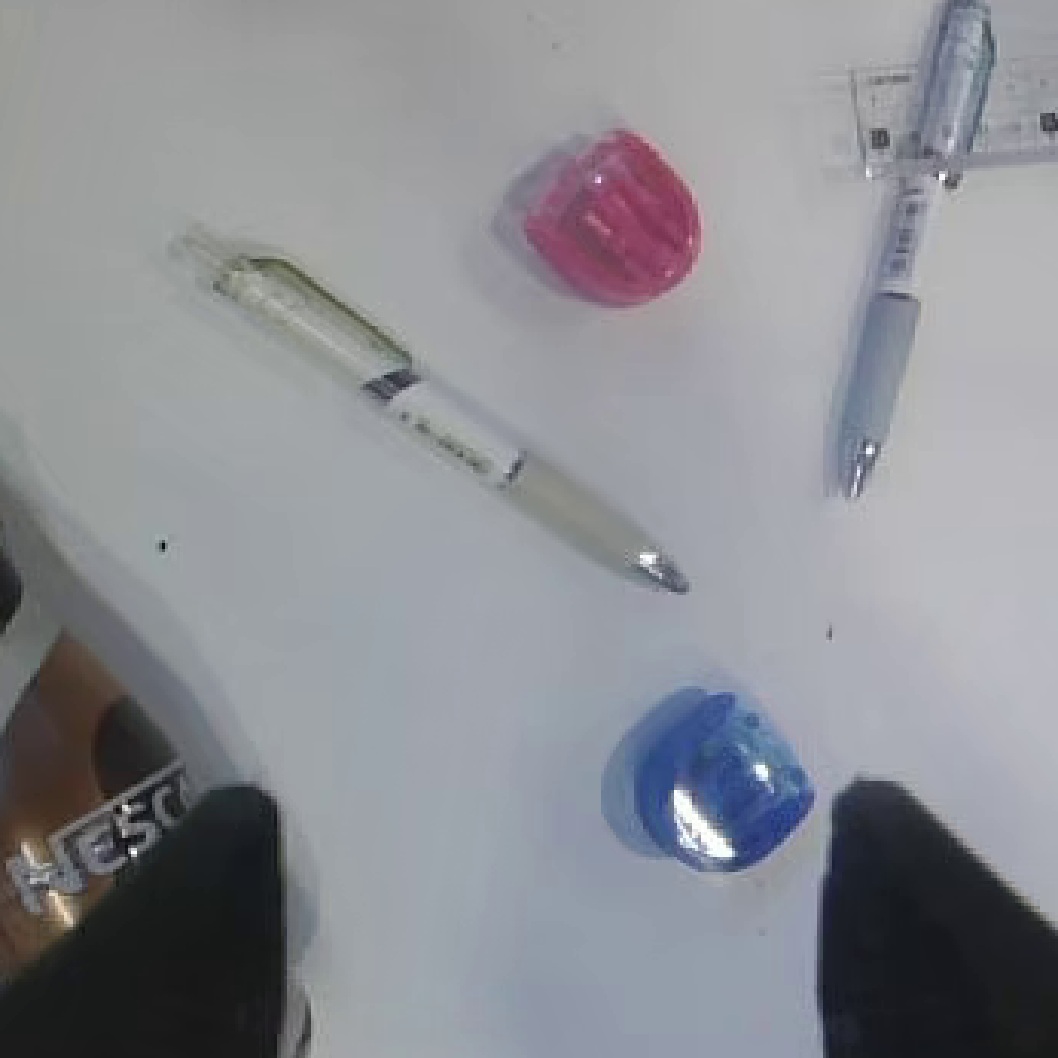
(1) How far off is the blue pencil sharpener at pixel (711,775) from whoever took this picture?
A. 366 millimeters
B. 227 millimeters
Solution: A
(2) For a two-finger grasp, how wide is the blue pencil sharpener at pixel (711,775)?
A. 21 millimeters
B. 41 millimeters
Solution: B
